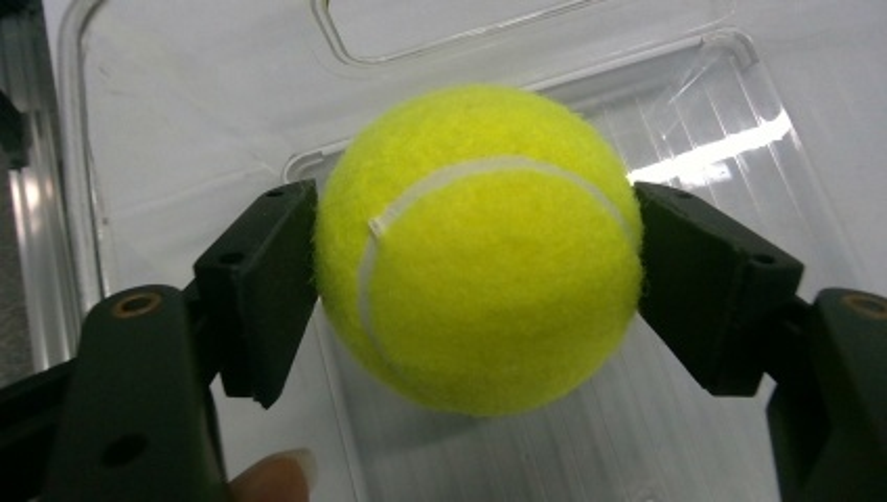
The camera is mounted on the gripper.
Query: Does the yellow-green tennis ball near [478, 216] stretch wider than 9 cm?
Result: No.
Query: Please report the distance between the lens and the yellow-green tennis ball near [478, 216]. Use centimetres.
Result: 7.9
